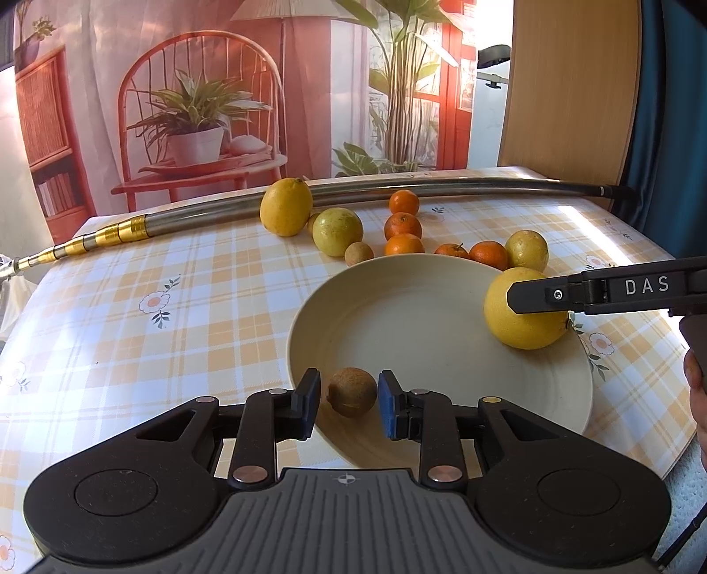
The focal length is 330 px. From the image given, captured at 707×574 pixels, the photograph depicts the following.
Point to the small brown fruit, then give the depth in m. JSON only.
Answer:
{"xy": [352, 392], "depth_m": 0.144}

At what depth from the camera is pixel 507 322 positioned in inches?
7.59

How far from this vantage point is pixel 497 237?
1.171 feet

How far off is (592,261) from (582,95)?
49.1 cm

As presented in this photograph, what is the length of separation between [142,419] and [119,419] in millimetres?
19

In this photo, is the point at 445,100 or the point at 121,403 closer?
the point at 121,403

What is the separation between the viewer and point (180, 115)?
2.012 feet

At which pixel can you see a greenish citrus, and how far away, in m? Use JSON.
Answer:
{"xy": [337, 231], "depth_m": 0.294}

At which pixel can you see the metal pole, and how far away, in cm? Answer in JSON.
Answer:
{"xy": [442, 186], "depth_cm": 43.2}

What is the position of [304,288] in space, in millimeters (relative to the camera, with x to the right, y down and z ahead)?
(-36, -8, 280)

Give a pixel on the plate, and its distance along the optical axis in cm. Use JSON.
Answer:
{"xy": [398, 305], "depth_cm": 25.2}

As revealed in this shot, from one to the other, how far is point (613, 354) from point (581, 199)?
1.414 feet

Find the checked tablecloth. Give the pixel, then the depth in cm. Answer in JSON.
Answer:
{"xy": [133, 274], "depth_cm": 29.8}

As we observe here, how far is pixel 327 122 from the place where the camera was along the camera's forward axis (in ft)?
2.375

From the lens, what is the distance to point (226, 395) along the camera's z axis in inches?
7.62

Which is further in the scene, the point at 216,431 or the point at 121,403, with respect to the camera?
the point at 121,403

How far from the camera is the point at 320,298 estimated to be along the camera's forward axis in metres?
0.227

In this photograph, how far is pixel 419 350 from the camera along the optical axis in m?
0.218

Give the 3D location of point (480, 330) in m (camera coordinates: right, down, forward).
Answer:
(0.098, 0.023, 0.231)

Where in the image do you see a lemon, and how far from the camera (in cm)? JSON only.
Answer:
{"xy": [286, 206], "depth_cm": 31.5}

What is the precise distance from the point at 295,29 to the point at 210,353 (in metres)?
0.722

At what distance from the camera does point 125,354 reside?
21.4cm

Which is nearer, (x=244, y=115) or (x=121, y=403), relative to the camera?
(x=121, y=403)
